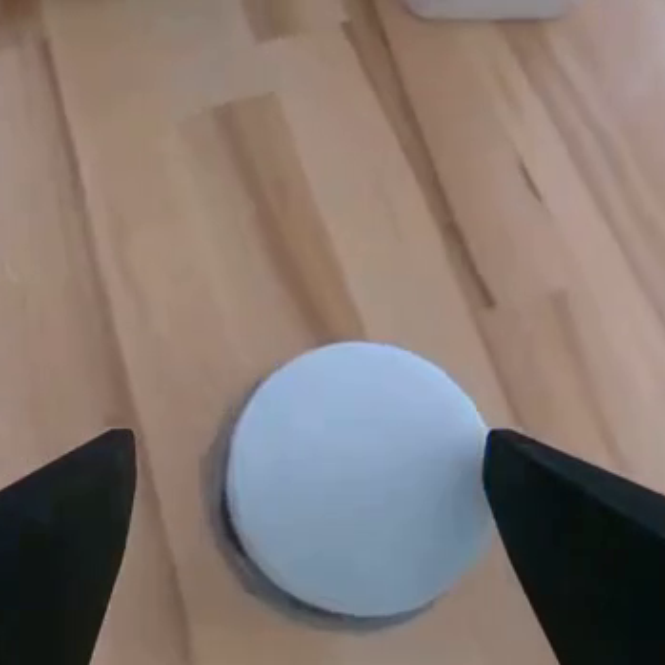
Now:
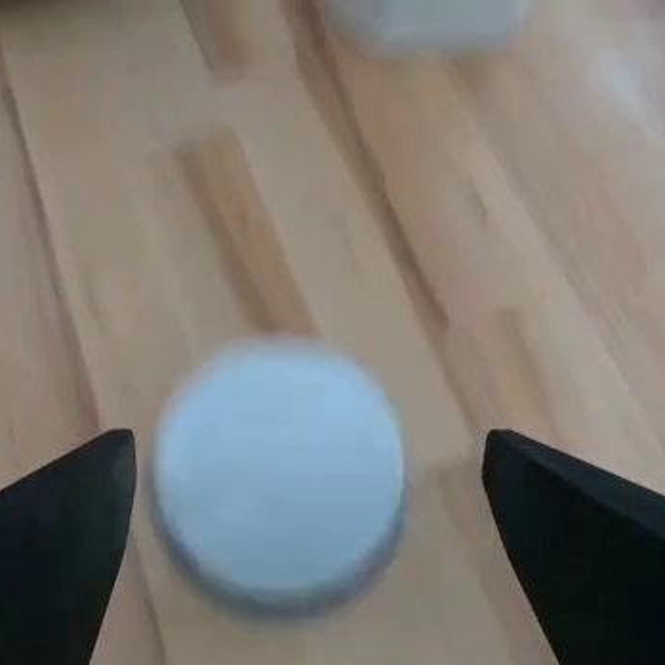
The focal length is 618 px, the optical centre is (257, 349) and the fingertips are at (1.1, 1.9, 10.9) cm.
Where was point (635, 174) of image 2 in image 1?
out of view
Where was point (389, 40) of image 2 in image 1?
[442, 1]
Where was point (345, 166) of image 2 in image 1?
[391, 132]
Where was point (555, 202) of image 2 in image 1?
[614, 179]
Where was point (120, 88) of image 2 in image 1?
[161, 44]
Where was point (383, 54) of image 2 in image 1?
[436, 14]
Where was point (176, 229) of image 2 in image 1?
[213, 193]
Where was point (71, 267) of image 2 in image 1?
[105, 230]
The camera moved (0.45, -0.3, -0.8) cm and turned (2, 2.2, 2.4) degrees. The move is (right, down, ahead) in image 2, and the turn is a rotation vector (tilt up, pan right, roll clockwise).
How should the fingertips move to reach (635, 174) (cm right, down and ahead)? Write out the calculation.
In image 1: out of view, so can't triangulate
Depth by eye: about 28.5 cm
Right of the camera: about 17.6 cm
Down from the camera: about -8.2 cm
Offset = (right, down, depth) - fingertips = (17.6, -8.2, 28.5) - (1.1, 1.9, 10.9) = (16.5, -10.1, 17.6) cm
Between the fingers? no
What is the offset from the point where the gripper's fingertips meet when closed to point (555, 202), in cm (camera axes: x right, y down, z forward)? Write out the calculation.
In image 1: (614, 179)
Lens distortion: small, but the parallax is too slight for a reliable depth
Depth by eye: about 27.9 cm
Right of the camera: about 13.6 cm
Down from the camera: about -6.7 cm
Offset = (right, down, depth) - fingertips = (13.6, -6.7, 27.9) - (1.1, 1.9, 10.9) = (12.5, -8.6, 17.0) cm
Between the fingers? no
